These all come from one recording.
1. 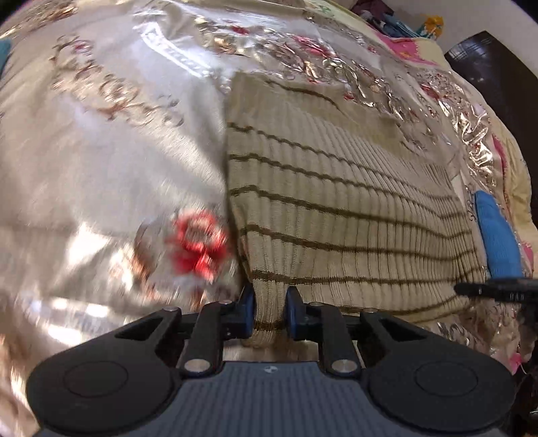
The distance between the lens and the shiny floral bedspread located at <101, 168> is 13.8 centimetres.
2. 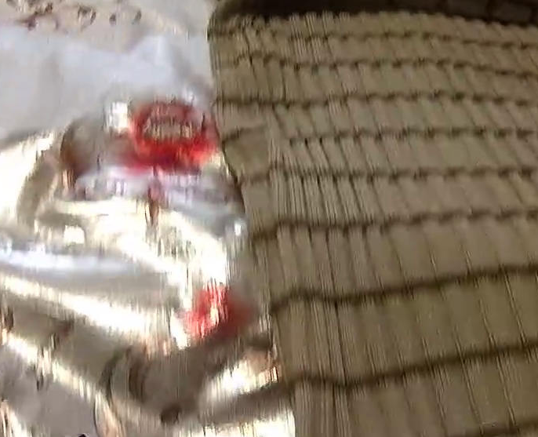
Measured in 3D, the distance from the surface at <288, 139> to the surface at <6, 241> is 12.1 centimetres.
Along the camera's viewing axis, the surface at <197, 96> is 27.1 centimetres out.
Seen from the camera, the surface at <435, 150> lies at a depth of 24.0 centimetres.
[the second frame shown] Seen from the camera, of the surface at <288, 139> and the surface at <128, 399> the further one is the surface at <288, 139>.
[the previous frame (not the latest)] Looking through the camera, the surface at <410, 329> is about 7.5 centimetres away.
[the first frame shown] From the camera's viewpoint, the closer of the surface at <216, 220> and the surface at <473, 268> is the surface at <216, 220>.
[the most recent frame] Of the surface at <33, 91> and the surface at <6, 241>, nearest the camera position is the surface at <6, 241>.
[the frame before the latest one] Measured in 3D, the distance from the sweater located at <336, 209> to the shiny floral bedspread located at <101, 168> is 17.0 centimetres.
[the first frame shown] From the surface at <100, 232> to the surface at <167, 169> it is 6.6 centimetres.
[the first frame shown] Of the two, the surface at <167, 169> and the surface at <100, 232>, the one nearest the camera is the surface at <100, 232>.
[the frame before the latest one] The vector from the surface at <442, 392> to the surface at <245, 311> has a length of 8.6 centimetres.
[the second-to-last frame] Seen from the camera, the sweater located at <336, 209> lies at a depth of 18.0 centimetres.
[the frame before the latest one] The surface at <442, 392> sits 4.2 centimetres from the camera.
